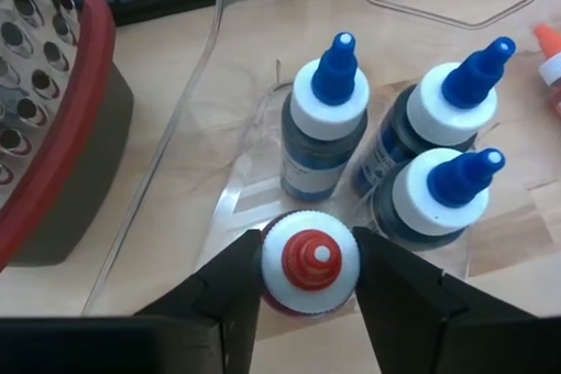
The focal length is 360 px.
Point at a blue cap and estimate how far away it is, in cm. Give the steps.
Pixel: (471, 80)
Edge pixels: (449, 102), (514, 44)
Span in the image = √((514 − 449)² + (102 − 44)²) = 87 px
True span ≈ 2.5 cm
Distance from the camera = focal length × true span ÷ span in the image = 360 × 2.5 ÷ 87 = 10.3 cm
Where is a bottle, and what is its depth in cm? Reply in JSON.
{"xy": [325, 116], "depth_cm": 12.2}
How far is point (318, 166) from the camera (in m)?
0.15
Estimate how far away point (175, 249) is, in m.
0.21
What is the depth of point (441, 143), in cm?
13.0
